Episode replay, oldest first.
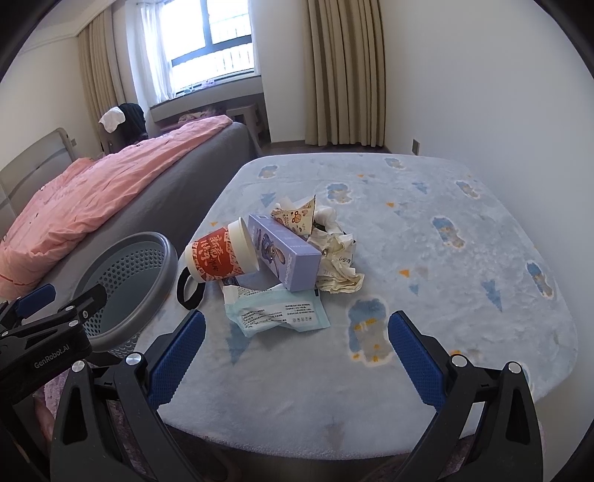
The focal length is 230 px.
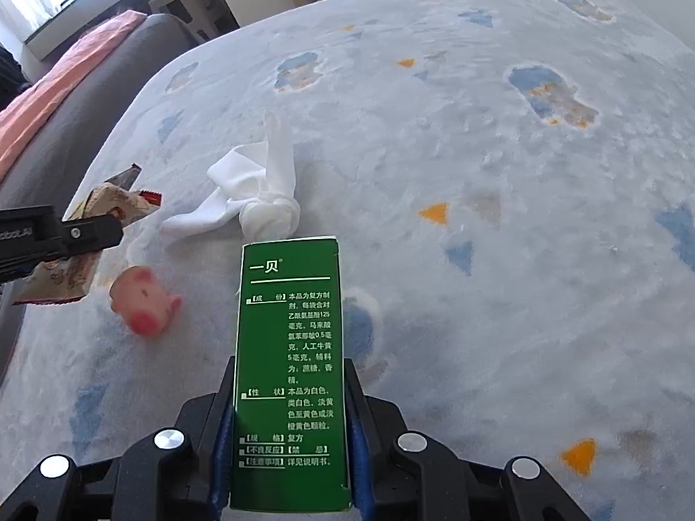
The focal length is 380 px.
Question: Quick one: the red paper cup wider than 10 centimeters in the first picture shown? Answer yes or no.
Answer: no

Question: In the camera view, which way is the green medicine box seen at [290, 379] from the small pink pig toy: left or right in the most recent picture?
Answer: right

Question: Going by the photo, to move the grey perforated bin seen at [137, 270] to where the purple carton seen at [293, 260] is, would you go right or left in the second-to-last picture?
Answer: right

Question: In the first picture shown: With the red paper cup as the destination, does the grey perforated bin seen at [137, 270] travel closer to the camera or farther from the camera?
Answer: closer

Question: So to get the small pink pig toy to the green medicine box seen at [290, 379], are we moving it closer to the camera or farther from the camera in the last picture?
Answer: closer

